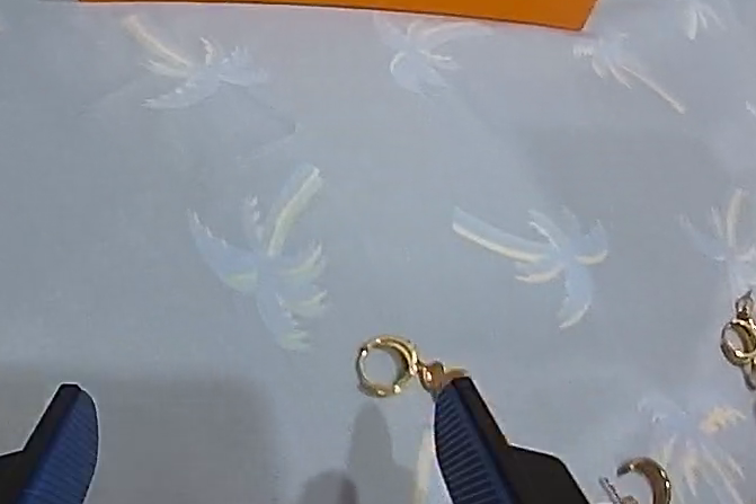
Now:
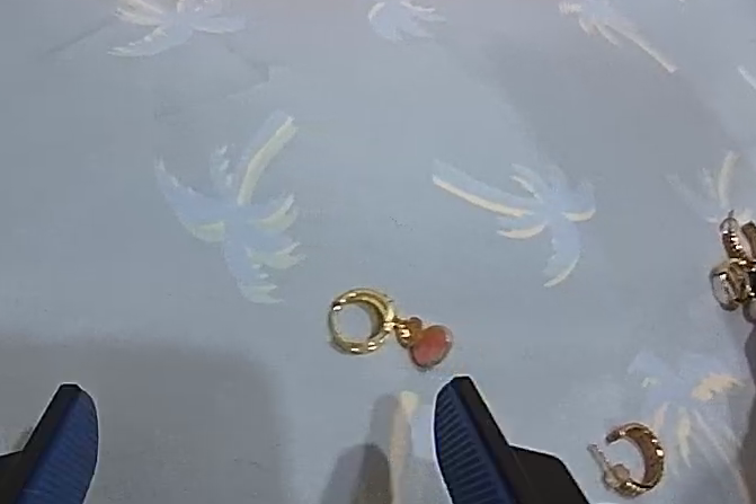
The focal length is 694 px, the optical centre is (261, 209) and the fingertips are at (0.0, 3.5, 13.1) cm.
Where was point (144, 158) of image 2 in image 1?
[178, 209]
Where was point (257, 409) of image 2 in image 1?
[281, 447]
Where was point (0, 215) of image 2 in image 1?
[40, 265]
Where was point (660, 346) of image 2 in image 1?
[668, 383]
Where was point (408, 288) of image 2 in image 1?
[429, 332]
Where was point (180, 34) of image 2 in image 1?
[209, 85]
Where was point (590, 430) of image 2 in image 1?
[601, 464]
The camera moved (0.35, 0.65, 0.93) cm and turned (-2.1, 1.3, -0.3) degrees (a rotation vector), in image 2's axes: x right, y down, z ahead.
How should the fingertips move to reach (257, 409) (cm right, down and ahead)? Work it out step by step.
Same point in image 1: (281, 447)
Lens distortion: too large to triangulate
Depth by eye ~ 14.1 cm
Right of the camera = (x - centre x) * depth / focal length = (257 - 261) * 14.1 / 694 = -0.1 cm
Down from the camera = (y - centre y) * depth / focal length = (409 - 209) * 14.1 / 694 = 4.1 cm
Offset = (right, down, depth) - fingertips = (-0.1, 4.1, 14.1) - (0.0, 3.5, 13.1) = (-0.1, 0.6, 1.0) cm
Would the fingertips close on that exact spot? maybe
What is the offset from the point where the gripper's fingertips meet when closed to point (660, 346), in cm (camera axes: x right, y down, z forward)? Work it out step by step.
Same point in image 1: (668, 383)
Lens distortion: too large to triangulate
Depth by eye ~ 16.2 cm
Right of the camera ~ 10.7 cm
Down from the camera ~ 3.7 cm
Offset = (right, down, depth) - fingertips = (10.7, 3.7, 16.2) - (0.0, 3.5, 13.1) = (10.7, 0.2, 3.1) cm
Would the fingertips close on that exact spot? no
